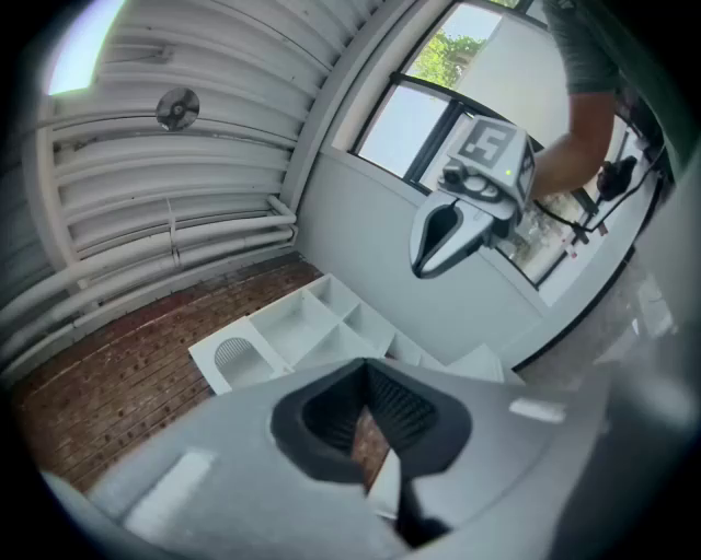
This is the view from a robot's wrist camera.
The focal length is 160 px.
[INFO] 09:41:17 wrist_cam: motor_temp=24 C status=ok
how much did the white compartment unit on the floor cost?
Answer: Can't tell from the photo.
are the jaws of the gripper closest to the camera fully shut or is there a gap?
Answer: There's a gap between them, so they're at least partly open.
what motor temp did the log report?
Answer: The log reported a motor temp of 24 C.
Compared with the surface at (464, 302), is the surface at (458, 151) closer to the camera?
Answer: yes
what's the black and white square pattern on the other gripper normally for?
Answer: It's a fiducial-style marker, normally used so a camera can track position and orientation.
